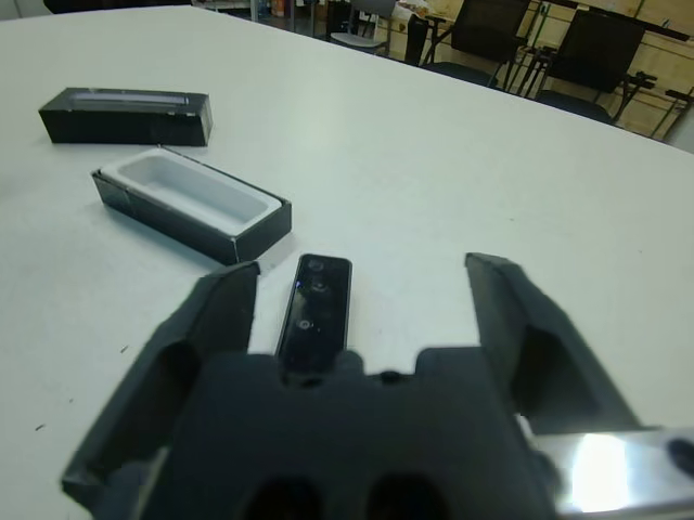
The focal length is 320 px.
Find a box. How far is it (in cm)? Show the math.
Pixel: (174, 221)
Opposite edges: (108, 164), (276, 242)
Size in pixels = sqrt((276 - 108)^2 + (242 - 164)^2) = 185 px
Actual size: about 10.7 cm
Distance from the camera = focal length * actual size / size in pixels = 320 * 10.7 / 185 = 18.5 cm
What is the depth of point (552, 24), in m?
2.12
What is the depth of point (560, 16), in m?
2.08
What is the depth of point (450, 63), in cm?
225.9
